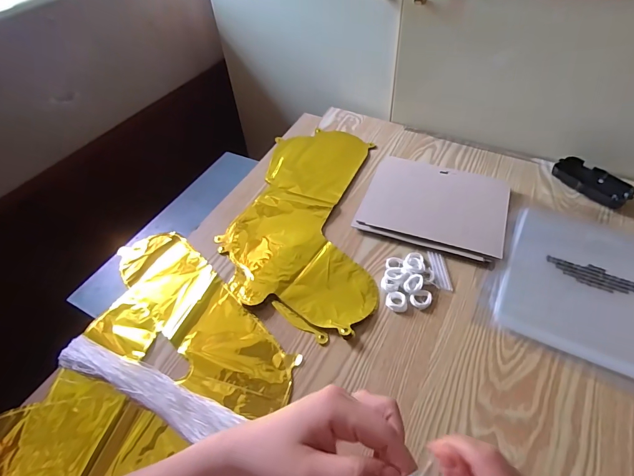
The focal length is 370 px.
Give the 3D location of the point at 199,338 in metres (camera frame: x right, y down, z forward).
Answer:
(-0.154, 0.132, 0.477)

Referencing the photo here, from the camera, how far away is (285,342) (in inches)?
18.41

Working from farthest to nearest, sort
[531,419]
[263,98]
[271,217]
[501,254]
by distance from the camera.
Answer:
[263,98]
[271,217]
[501,254]
[531,419]

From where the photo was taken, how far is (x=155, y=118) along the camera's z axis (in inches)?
40.26

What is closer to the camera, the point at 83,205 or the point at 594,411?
the point at 594,411

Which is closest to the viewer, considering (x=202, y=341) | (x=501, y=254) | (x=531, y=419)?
(x=531, y=419)

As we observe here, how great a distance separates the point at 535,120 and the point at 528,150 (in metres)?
0.05

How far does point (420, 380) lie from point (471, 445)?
0.22m

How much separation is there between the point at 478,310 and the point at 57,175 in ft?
3.04

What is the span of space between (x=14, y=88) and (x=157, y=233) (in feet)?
1.29

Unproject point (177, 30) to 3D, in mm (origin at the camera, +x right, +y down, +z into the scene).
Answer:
(-386, -570, 1001)

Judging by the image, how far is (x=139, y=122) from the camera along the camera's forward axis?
3.263 ft

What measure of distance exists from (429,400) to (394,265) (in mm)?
182

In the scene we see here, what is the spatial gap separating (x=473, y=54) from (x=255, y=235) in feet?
1.54

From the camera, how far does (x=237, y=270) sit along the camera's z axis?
1.766 ft

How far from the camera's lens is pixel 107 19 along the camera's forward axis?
849 millimetres

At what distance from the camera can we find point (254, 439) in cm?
23.2

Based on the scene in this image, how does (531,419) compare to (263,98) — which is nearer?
(531,419)

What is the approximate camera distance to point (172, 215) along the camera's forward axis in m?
0.67

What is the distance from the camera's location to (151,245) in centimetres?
60.5

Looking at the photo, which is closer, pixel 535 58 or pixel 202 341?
pixel 202 341

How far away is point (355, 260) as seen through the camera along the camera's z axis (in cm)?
54.6

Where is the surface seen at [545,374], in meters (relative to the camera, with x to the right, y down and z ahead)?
(0.259, 0.155, 0.428)
